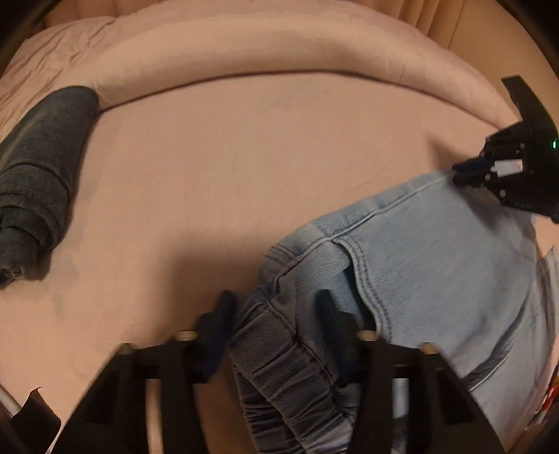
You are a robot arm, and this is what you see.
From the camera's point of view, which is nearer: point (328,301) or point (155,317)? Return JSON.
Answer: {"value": "point (328,301)"}
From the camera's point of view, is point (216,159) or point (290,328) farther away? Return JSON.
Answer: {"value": "point (216,159)"}
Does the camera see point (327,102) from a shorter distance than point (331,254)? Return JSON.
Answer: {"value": false}
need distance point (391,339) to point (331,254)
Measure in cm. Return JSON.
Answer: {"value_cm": 6.5}
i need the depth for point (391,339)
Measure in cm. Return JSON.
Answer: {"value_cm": 10.7}
